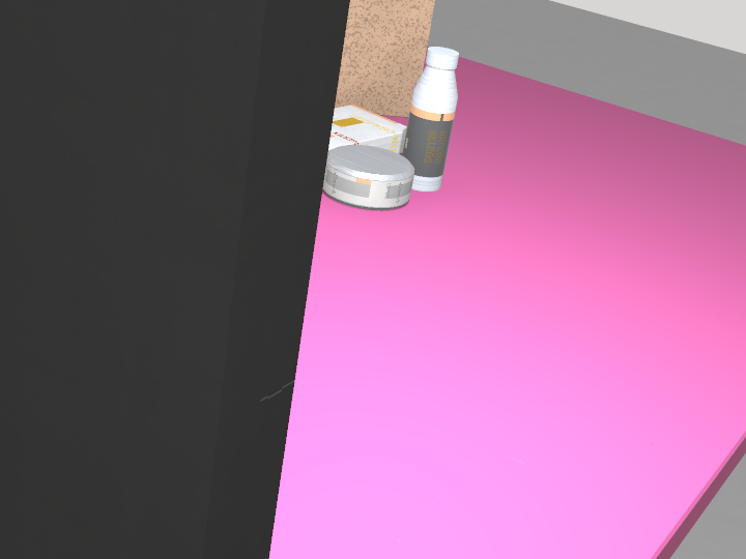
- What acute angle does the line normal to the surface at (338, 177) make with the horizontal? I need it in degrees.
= 1
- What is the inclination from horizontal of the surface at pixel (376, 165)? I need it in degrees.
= 0
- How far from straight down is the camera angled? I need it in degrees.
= 65
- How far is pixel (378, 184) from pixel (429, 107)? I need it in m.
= 0.100
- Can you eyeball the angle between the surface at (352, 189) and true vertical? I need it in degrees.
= 0
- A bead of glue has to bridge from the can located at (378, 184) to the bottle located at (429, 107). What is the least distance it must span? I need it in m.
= 0.010
